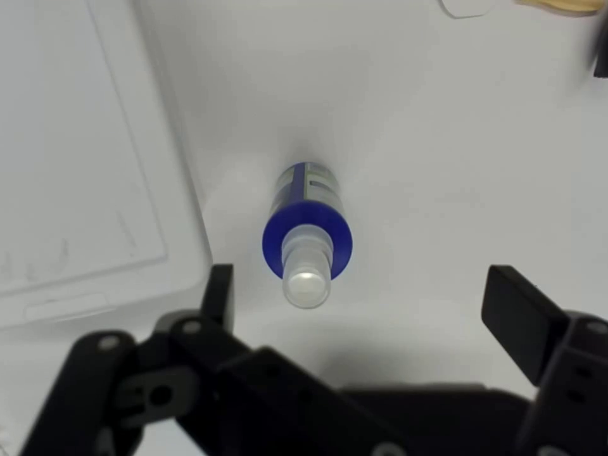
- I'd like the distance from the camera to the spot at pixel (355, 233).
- about 40.5 centimeters
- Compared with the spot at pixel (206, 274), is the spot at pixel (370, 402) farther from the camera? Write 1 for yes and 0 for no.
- 0
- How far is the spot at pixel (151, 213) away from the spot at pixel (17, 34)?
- about 12.2 centimeters
